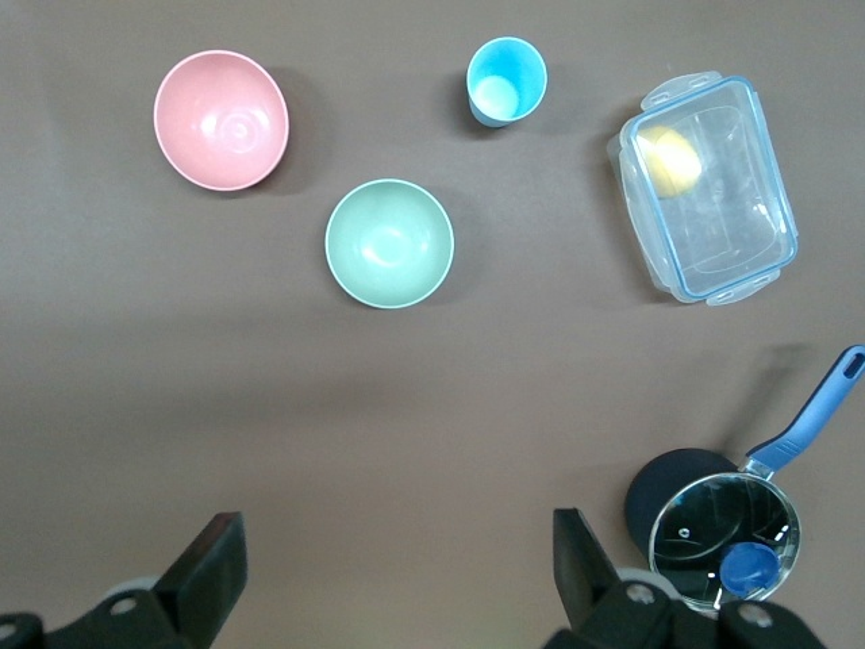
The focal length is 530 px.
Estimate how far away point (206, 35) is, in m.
0.56
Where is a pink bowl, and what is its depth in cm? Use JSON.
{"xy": [220, 114], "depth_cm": 55.9}
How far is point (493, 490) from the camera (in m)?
0.65
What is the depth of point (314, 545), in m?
0.65
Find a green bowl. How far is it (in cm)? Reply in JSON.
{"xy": [388, 237], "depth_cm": 58.8}
